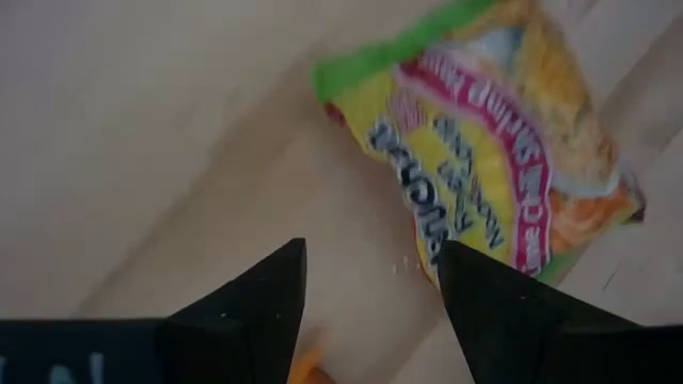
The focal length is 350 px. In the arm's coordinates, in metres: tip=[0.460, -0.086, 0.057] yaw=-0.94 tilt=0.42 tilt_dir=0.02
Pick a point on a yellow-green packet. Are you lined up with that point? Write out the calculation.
Yellow-green packet: at (491, 139)
Where the gripper would land: (337, 235)
Offset right in the picture ≈ 0.053 m
Offset up in the picture ≈ 0.040 m
Picture right, in the arm's axes = (cos(yaw), sin(yaw)) = (cos(-0.94), sin(-0.94)) = (0.590, -0.808)
Picture up, in the arm's axes = (-sin(yaw), cos(yaw)) = (0.808, 0.590)
Move = offset right · picture right + offset up · picture up = 0.053 · (0.590, -0.808) + 0.040 · (0.808, 0.590) = (0.064, -0.019) m
New position = tip + move = (0.460, -0.086) + (0.064, -0.019) = (0.524, -0.105) m
Distance to move = √(0.064² + (-0.019)²) = 0.067 m
Lined up (within 0.02 m)? 0.067 ≥ 0.02, so no
